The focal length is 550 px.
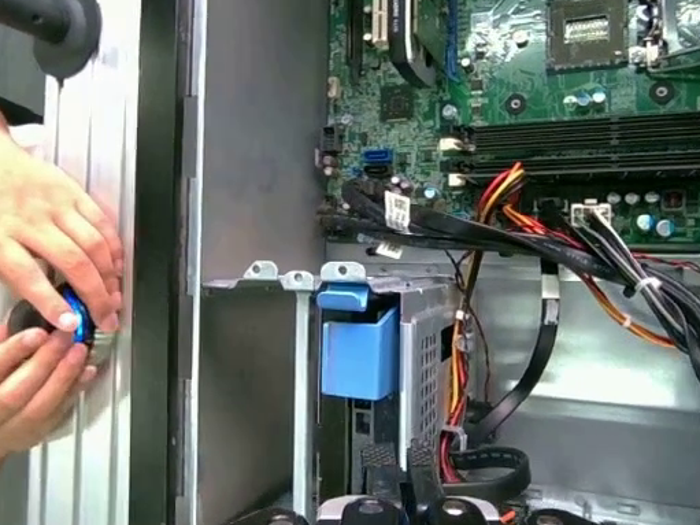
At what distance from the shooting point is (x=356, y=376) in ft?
0.634

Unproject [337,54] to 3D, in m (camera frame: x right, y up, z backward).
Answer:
(-0.008, 0.135, -0.347)

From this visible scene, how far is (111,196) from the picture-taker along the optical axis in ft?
1.477

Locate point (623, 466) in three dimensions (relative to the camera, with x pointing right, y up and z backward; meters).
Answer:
(0.153, -0.114, -0.300)

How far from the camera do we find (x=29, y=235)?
1.338ft

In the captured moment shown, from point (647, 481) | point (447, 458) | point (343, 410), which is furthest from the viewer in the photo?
point (647, 481)

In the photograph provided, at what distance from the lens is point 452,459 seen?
0.793ft

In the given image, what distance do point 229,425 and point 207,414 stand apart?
19 mm

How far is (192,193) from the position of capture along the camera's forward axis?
208 millimetres

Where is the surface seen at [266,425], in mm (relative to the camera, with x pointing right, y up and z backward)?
(-45, -87, -296)

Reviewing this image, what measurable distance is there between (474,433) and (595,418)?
79 mm

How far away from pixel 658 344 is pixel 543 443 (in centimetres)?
8.6

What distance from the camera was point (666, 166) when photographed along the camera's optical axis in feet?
0.853

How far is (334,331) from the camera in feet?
0.642

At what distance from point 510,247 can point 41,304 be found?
0.328 m

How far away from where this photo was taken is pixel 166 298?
0.205 m

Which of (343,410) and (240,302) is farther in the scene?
(240,302)

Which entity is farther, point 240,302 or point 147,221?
point 240,302

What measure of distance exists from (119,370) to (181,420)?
27.1 cm

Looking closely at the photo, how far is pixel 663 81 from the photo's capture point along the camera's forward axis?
27.4 cm

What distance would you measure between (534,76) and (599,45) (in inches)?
1.42

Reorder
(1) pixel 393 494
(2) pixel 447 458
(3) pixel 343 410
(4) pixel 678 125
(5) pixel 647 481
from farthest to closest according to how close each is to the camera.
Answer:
(5) pixel 647 481 → (4) pixel 678 125 → (2) pixel 447 458 → (3) pixel 343 410 → (1) pixel 393 494

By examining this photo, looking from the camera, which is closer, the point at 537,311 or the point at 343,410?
the point at 343,410
